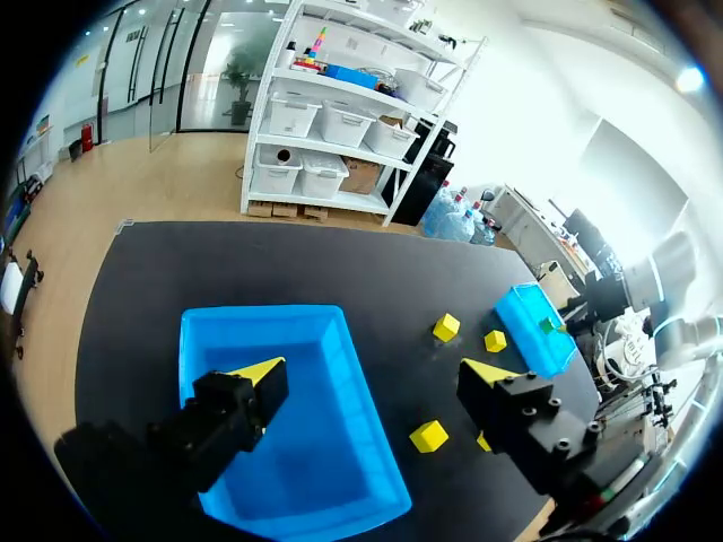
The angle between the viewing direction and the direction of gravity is 48 degrees.
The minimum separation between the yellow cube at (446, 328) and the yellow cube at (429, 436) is 0.149 meters.
